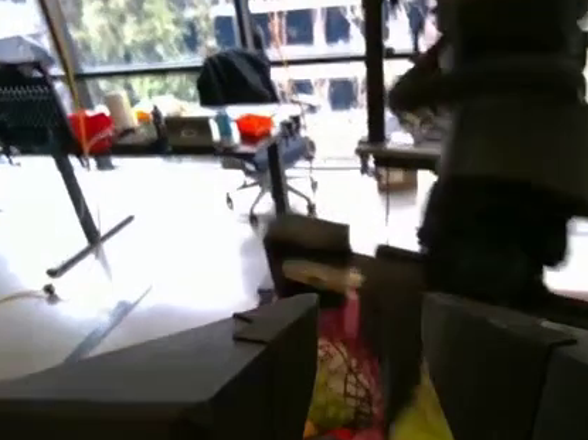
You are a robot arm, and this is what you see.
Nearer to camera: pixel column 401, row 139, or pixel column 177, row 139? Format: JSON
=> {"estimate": "pixel column 401, row 139"}
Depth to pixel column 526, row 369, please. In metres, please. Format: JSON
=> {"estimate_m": 0.07}
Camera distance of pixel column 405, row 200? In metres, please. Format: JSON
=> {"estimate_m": 3.02}
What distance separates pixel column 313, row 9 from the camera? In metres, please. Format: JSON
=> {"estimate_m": 3.24}
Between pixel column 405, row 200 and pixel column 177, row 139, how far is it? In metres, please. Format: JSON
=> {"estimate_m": 1.49}
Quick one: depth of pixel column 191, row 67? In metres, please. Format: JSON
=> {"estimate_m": 3.70}
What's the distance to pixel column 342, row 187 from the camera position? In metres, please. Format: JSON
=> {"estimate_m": 3.31}
